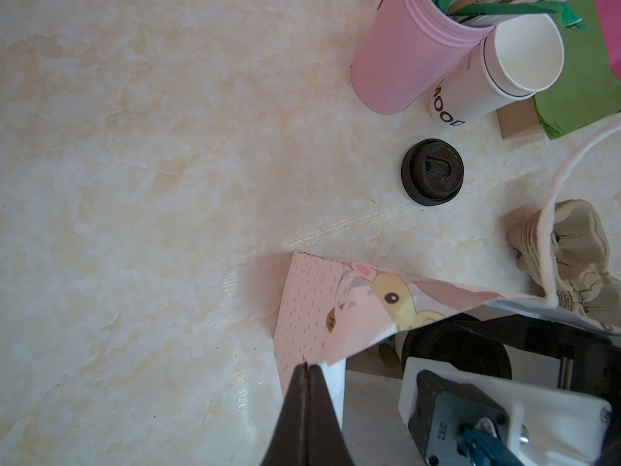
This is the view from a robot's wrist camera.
Judged from the camera's view, is the sentence 'the black lid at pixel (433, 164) is not on the gripper's left' false or true?
a. false b. true
b.
Which side, left or right, should the arm veer to deliberately nudge the white cup?
a. right b. left
a.
If I pad the canvas so the black lid ends up centred, which side needs no padding, right or left?
a. left b. right
a.
